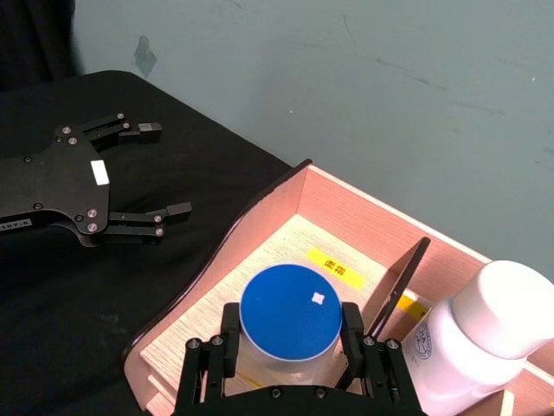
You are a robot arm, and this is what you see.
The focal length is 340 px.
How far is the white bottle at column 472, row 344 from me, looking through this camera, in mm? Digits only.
147
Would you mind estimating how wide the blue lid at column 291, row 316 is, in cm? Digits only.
4.7
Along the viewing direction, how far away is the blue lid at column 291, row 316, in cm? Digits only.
15.7
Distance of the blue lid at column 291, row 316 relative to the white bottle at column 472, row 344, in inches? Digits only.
3.1
